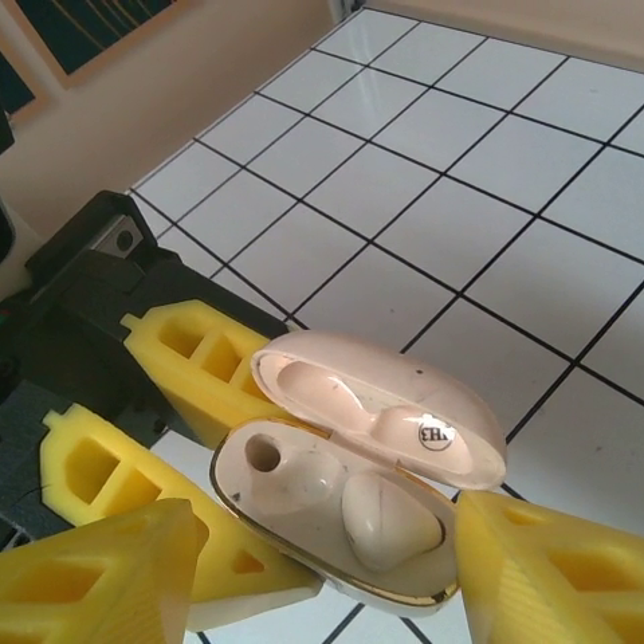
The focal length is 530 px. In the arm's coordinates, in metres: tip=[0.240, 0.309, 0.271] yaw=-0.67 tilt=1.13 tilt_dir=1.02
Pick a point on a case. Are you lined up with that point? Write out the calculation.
Case: at (387, 416)
Spot straight below the gripper: (329, 531)
Gap right in the picture: about 0.012 m
Gap up in the picture: about 0.021 m
Picture right, in the arm's axes = (cos(yaw), sin(yaw)) = (cos(-0.67), sin(-0.67)) = (0.784, -0.621)
Picture up, in the arm's axes = (-sin(yaw), cos(yaw)) = (0.621, 0.784)
Move = gap right * picture right + gap up * picture up = 0.012 * (0.784, -0.621) + 0.021 * (0.621, 0.784) = (0.022, 0.009) m
New position = tip + move = (0.240, 0.309) + (0.022, 0.009) = (0.262, 0.318) m
Distance to move = sqrt(0.022^2 + 0.009^2) = 0.024 m
Lined up (within 0.02 m)? 0.024 >= 0.02, so no
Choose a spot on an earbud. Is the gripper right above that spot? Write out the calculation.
Earbud: at (389, 526)
Spot straight below the gripper: (329, 531)
Gap right in the picture: about 0.011 m
Gap up in the picture: about 0.000 m
Picture right, in the arm's axes = (cos(yaw), sin(yaw)) = (cos(-0.67), sin(-0.67)) = (0.784, -0.621)
Picture up, in the arm's axes = (-sin(yaw), cos(yaw)) = (0.621, 0.784)
Move = gap right * picture right + gap up * picture up = 0.011 * (0.784, -0.621) + 0.000 * (0.621, 0.784) = (0.009, -0.007) m
New position = tip + move = (0.240, 0.309) + (0.009, -0.007) = (0.249, 0.302) m
Distance to move = sqrt(0.009^2 + (-0.007)^2) = 0.011 m
Lined up (within 0.02 m)? 0.011 < 0.02, so yes
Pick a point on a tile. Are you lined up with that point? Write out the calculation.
Tile: at (557, 285)
Spot straight below the gripper: (329, 531)
Gap right in the picture: about 0.125 m
Gap up in the picture: about 0.238 m
Picture right, in the arm's axes = (cos(yaw), sin(yaw)) = (cos(-0.67), sin(-0.67)) = (0.784, -0.621)
Picture up, in the arm's axes = (-sin(yaw), cos(yaw)) = (0.621, 0.784)
Move = gap right * picture right + gap up * picture up = 0.125 * (0.784, -0.621) + 0.238 * (0.621, 0.784) = (0.246, 0.109) m
New position = tip + move = (0.240, 0.309) + (0.246, 0.109) = (0.486, 0.418) m
Distance to move = sqrt(0.246^2 + 0.109^2) = 0.269 m
Lined up (within 0.02 m)? 0.269 >= 0.02, so no
